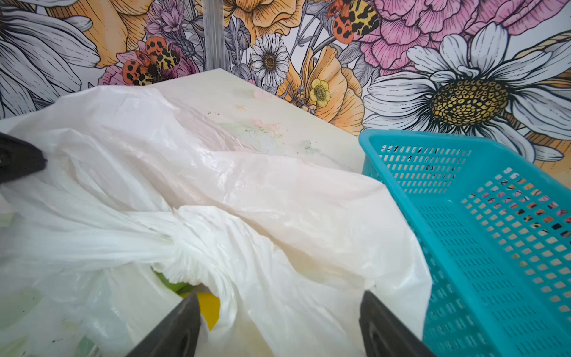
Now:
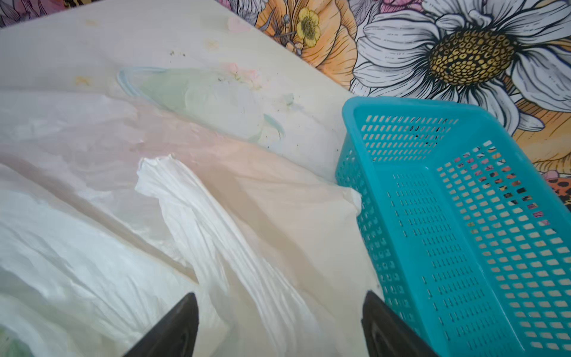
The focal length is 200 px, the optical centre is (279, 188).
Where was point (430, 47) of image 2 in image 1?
[429, 97]
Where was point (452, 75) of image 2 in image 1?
[455, 117]
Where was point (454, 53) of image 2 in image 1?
[452, 100]
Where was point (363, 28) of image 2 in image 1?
[367, 88]
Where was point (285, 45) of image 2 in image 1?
[300, 107]
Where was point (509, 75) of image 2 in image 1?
[510, 112]
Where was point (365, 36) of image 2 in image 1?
[369, 94]
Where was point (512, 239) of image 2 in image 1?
[570, 268]
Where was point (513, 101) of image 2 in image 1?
[521, 134]
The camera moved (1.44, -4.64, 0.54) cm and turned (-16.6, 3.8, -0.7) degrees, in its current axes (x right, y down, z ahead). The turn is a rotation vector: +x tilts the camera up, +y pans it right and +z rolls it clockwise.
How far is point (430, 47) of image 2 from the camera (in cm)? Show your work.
In image 1: (429, 97)
Lens distortion: small, but non-square pixels can throw off triangulation
Depth ≈ 33.5 cm
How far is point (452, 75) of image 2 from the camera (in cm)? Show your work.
In image 1: (455, 117)
Lens distortion: small, but non-square pixels can throw off triangulation
Depth ≈ 34.1 cm
